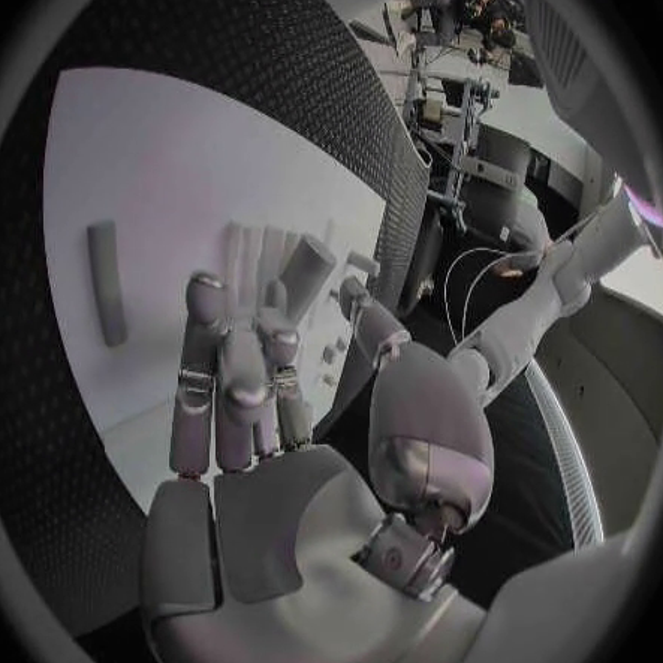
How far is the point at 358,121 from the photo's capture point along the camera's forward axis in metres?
0.18

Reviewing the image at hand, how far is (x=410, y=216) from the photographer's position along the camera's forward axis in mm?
469

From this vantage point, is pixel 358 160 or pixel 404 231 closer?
pixel 358 160

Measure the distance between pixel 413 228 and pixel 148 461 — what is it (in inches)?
26.18

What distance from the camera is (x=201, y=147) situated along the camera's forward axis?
3.10 inches

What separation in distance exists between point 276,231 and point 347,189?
0.374 ft

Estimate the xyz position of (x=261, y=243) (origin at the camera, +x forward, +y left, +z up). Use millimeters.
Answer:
(134, 50, 51)

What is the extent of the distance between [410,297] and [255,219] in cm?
122.6

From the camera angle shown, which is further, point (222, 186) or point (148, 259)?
point (222, 186)

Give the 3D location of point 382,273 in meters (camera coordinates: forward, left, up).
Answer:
(0.417, -0.110, 0.100)

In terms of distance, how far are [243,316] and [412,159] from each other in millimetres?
432

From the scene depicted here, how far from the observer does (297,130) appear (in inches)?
5.12

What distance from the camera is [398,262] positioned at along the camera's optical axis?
50.9cm

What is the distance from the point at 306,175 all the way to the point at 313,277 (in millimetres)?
77

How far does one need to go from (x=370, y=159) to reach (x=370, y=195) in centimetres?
4.1

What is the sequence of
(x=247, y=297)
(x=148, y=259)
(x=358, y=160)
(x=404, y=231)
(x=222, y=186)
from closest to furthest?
(x=148, y=259), (x=222, y=186), (x=247, y=297), (x=358, y=160), (x=404, y=231)

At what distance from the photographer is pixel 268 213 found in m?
0.14

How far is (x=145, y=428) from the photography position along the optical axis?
0.331ft

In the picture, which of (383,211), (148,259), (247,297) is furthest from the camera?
(383,211)

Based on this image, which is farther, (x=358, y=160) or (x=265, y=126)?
(x=358, y=160)

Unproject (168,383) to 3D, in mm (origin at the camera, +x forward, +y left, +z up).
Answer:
(111, 115, -30)

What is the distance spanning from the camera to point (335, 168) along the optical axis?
0.18 meters

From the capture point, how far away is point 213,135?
81 mm
